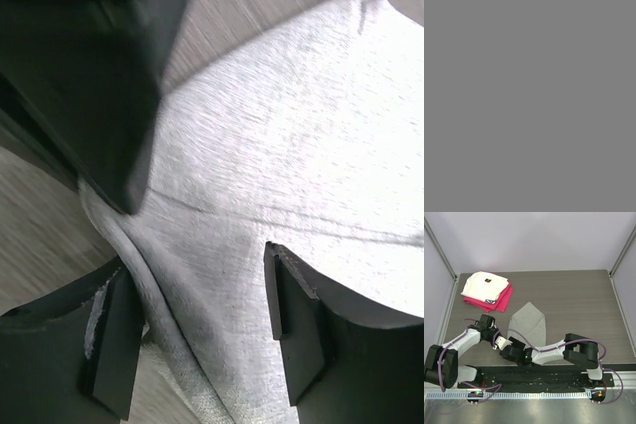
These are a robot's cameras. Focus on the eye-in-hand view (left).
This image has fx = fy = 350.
Going straight from the napkin at [312, 159] to the spot at [112, 240] covers 12.5 centimetres.
The napkin at [312, 159] is at a depth of 20.0 centimetres.
The spot at [251, 282] is at a depth of 17.5 centimetres.
